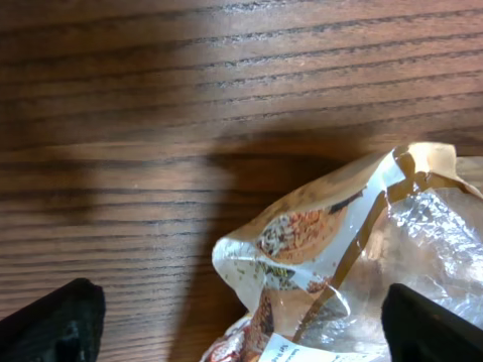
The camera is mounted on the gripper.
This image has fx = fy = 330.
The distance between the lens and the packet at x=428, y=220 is 0.114 m.
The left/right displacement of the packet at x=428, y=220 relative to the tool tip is 0.067 m to the right.
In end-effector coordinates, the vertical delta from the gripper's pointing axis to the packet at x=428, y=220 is 0.010 m up.
